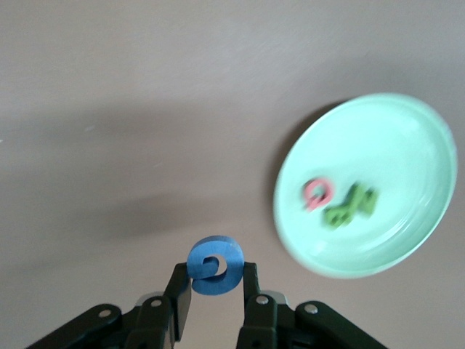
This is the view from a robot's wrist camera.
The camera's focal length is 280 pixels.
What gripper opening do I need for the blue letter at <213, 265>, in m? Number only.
0.030

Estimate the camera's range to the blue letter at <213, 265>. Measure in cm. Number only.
14.9

